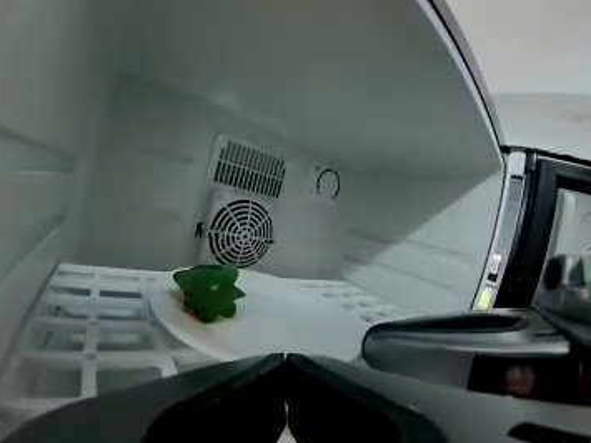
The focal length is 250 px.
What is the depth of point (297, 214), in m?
0.332
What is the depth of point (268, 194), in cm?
29.9
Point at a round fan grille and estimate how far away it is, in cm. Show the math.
Pixel: (240, 233)
Edges: (240, 200), (240, 267)
Span in the image = 267 - 200 = 67 px
Physical span ≈ 7.6 cm
Depth = focal length · physical span / span in the image = 250 · 7.6 / 67 = 28.4 cm
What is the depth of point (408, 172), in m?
0.305
